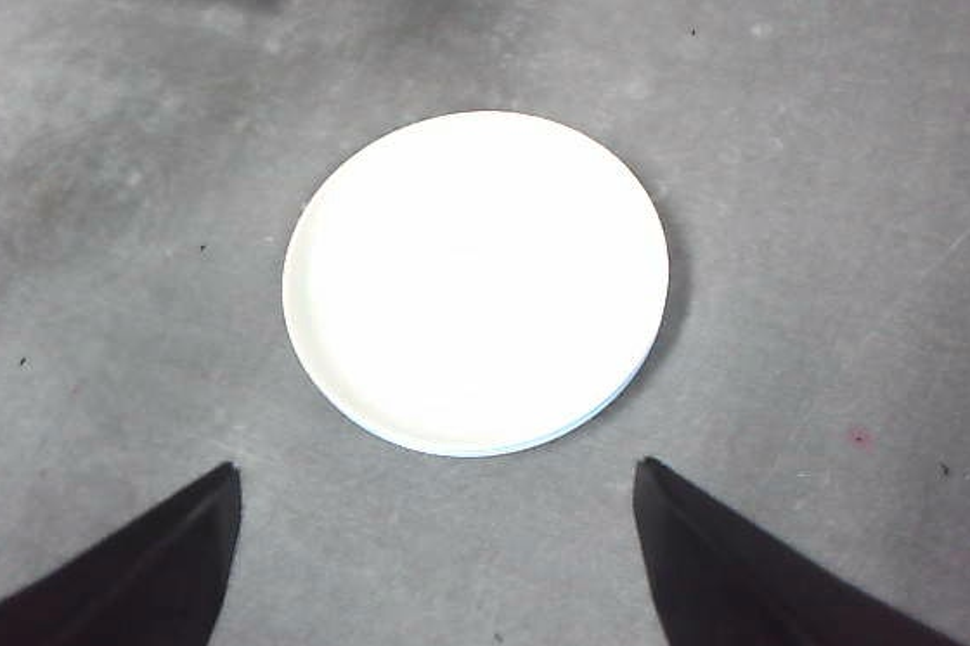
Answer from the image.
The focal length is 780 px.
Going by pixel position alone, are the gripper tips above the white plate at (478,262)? No.
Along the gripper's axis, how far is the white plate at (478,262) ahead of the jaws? Something like 12.4 inches.
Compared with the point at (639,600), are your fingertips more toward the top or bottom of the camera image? The fingertips are nearer the top of the camera image than the point at (639,600).
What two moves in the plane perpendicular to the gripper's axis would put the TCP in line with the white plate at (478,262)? Shift 0.9 inches right and 2.7 inches down.
